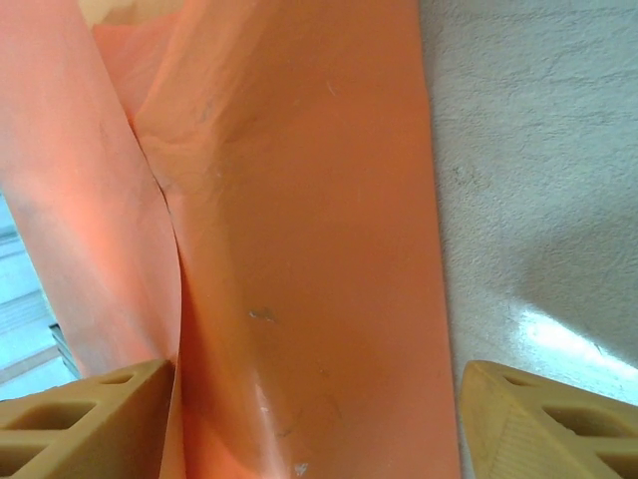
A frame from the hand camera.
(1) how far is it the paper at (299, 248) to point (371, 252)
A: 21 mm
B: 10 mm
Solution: A: 21 mm
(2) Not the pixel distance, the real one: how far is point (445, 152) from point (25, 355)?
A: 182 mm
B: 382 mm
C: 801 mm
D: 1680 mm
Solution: C: 801 mm
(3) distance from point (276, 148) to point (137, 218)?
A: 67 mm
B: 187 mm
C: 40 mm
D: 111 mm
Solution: C: 40 mm
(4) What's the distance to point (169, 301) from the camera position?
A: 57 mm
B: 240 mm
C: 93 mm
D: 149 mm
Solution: C: 93 mm
